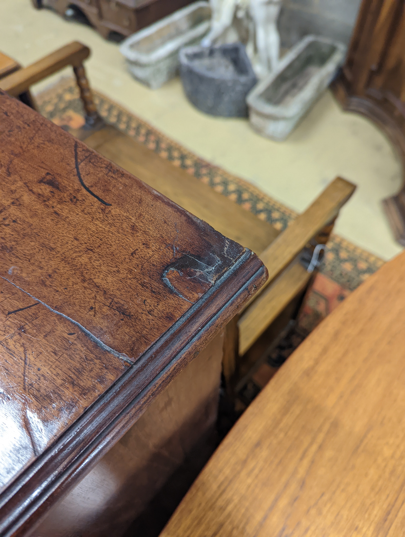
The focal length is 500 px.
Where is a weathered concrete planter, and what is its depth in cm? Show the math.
Location: (293, 86)
Endpoints: (256, 130), (332, 41)
Size in the image = sqrt((332 - 256)^2 + (130 - 41)^2) = 117 px
Physical size: about 45.0 cm
Depth = focal length * physical size / size in the image = 500 * 45.0 / 117 = 192.3 cm
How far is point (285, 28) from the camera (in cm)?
225.2
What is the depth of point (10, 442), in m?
0.538
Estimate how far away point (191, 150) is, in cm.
185.1
